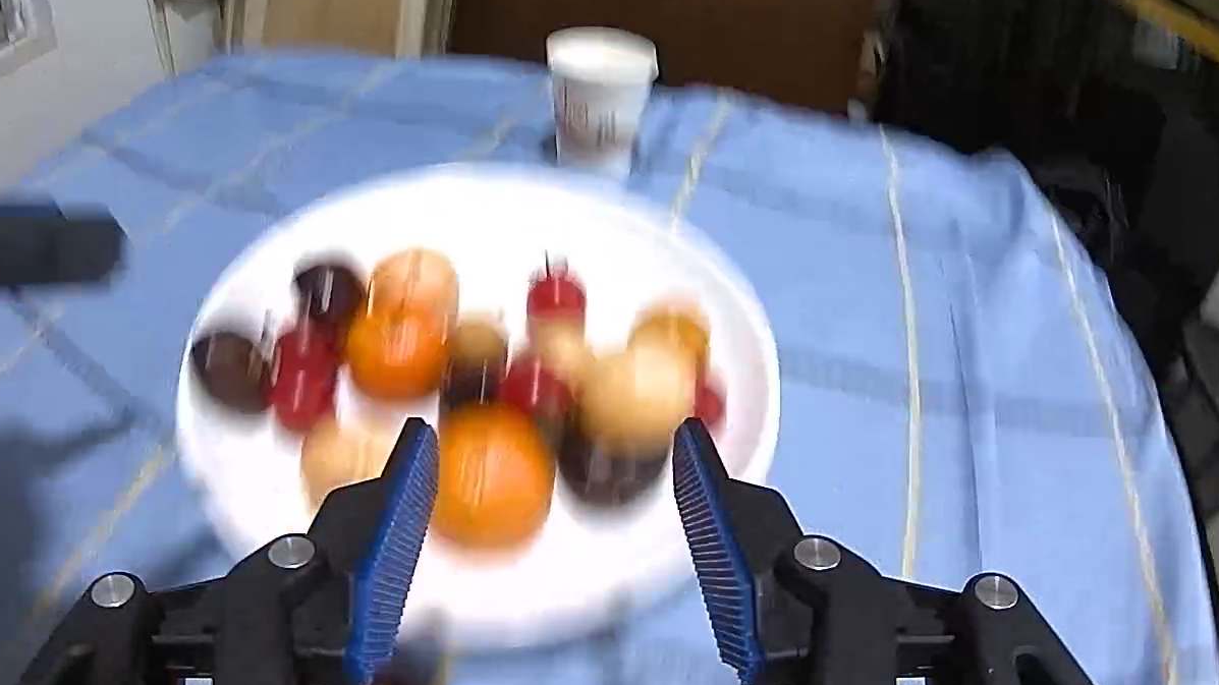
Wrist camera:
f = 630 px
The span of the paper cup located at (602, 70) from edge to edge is 6.1cm.
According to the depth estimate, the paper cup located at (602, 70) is 38.4cm from the camera.
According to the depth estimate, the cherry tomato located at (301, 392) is 23.4cm from the camera.
